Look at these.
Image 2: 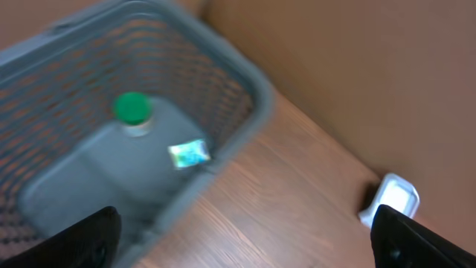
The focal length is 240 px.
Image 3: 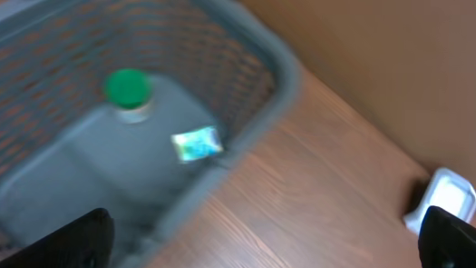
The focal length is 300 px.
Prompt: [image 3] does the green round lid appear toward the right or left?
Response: left

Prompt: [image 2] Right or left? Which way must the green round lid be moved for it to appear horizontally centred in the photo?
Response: right

